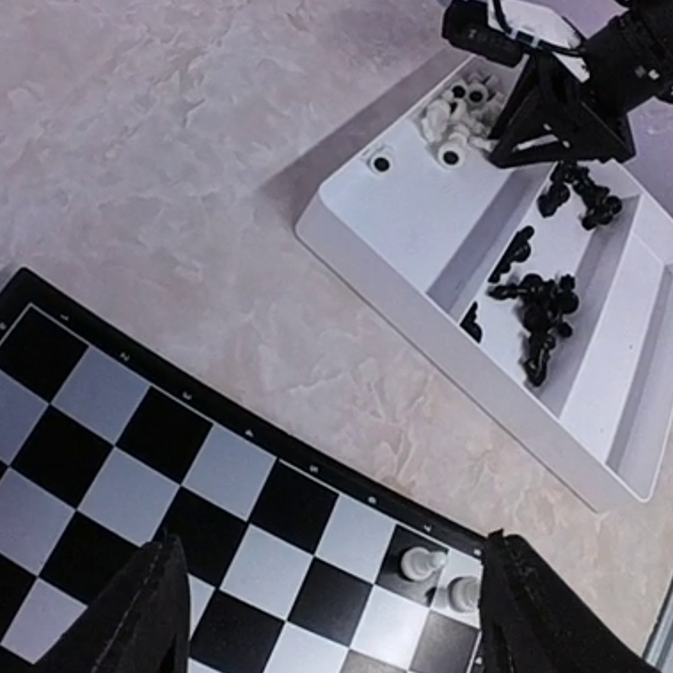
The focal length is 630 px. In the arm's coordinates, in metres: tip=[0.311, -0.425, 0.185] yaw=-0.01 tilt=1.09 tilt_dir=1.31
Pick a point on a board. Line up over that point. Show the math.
Board: at (57, 448)
Where the gripper would land: (158, 597)
Gap right in the picture ≈ -0.049 m
Gap up in the picture ≈ 0.055 m
Picture right, in the arm's axes = (cos(yaw), sin(yaw)) = (cos(-0.01), sin(-0.01)) = (1.000, -0.010)
Picture up, in the arm's axes = (-sin(yaw), cos(yaw)) = (0.010, 1.000)
Move = gap right × picture right + gap up × picture up = -0.049 × (1.000, -0.010) + 0.055 × (0.010, 1.000) = (-0.048, 0.055) m
Target = tip + move = (0.311, -0.425) + (-0.048, 0.055) = (0.263, -0.370) m
Distance to move = √((-0.048)² + 0.055²) = 0.073 m
Lined up to begin with (within 0.02 m)? 0.073 ≥ 0.02, so no
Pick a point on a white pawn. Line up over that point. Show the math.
White pawn: at (423, 563)
Where the gripper would land: (158, 597)
Gap right in the picture ≈ 0.116 m
Gap up in the picture ≈ 0.017 m
Picture right, in the arm's axes = (cos(yaw), sin(yaw)) = (cos(-0.01), sin(-0.01)) = (1.000, -0.010)
Picture up, in the arm's axes = (-sin(yaw), cos(yaw)) = (0.010, 1.000)
Move = gap right × picture right + gap up × picture up = 0.116 × (1.000, -0.010) + 0.017 × (0.010, 1.000) = (0.116, 0.016) m
Target = tip + move = (0.311, -0.425) + (0.116, 0.016) = (0.427, -0.409) m
Distance to move = √(0.116² + 0.016²) = 0.117 m
Lined up to begin with (within 0.02 m)? 0.117 ≥ 0.02, so no
